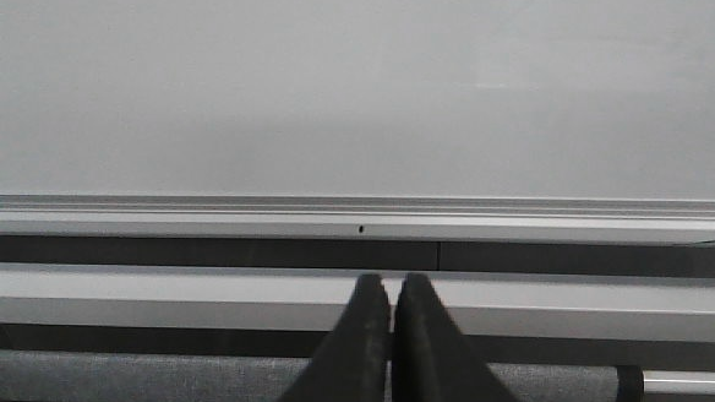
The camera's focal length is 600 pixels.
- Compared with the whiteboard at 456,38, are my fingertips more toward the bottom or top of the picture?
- bottom
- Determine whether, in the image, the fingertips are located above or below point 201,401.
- above
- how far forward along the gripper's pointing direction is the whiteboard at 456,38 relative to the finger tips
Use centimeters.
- 8.6 cm
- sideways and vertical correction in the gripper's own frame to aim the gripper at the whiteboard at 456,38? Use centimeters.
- right by 2.1 cm; up by 3.8 cm
